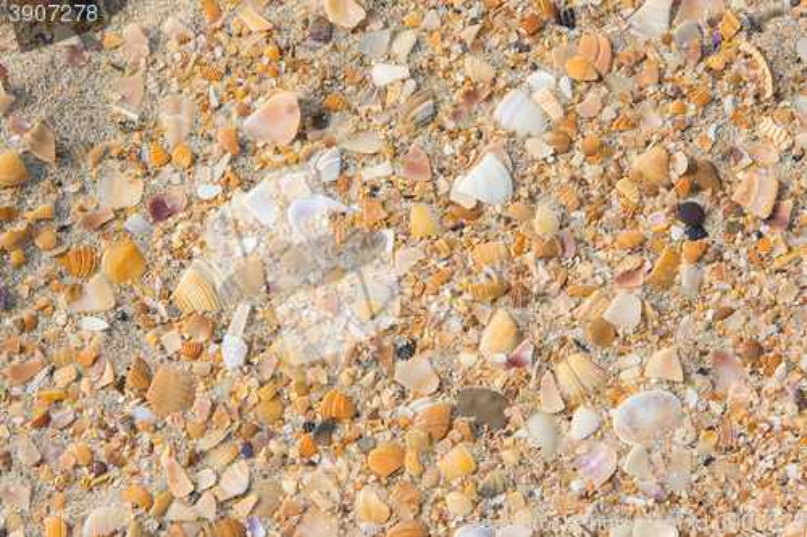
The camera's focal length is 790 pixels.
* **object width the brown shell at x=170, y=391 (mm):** 19
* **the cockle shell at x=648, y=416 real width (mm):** 31
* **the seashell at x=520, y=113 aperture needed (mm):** 22
